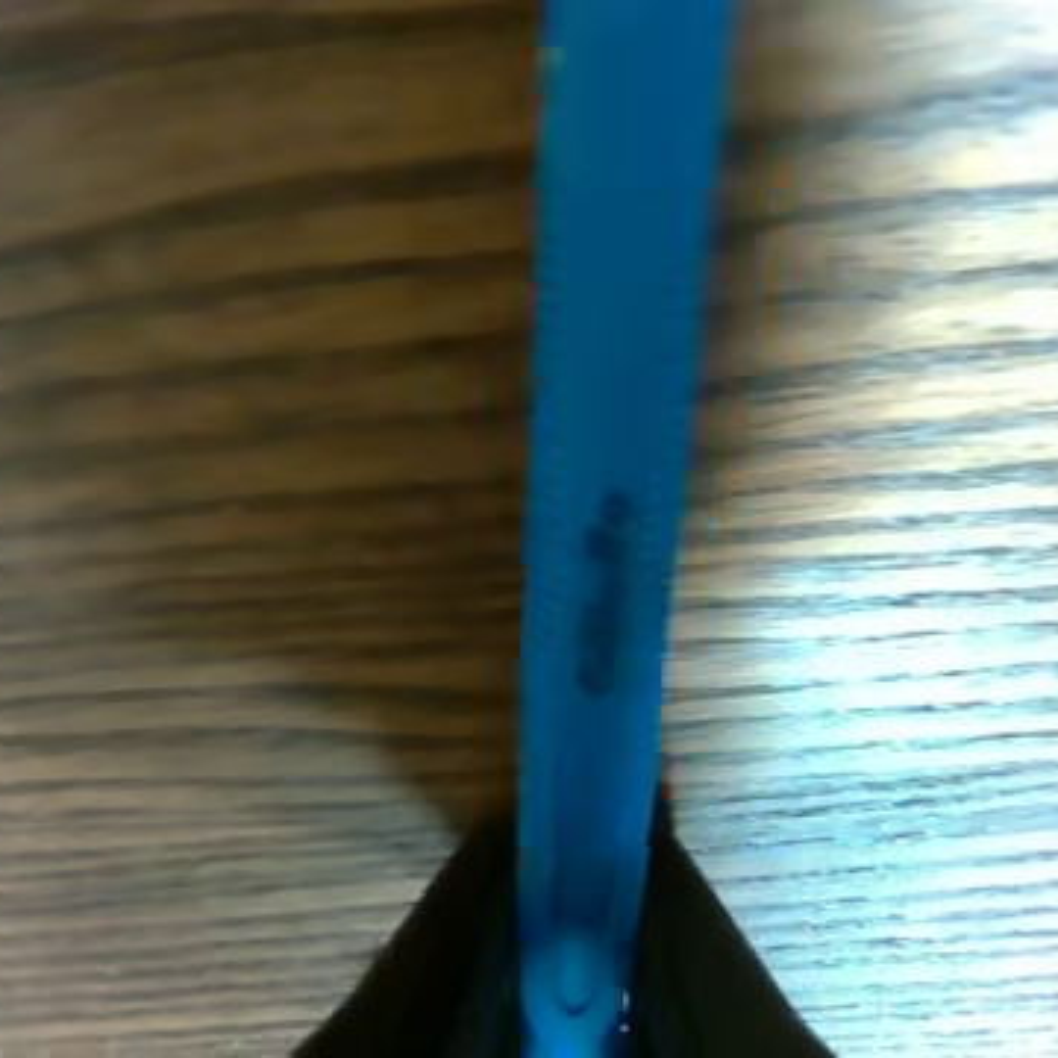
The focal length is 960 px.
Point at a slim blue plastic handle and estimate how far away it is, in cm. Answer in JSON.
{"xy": [636, 60], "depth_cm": 6.1}
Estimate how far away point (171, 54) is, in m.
0.065
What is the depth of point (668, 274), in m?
0.067
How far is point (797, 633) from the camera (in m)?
0.084
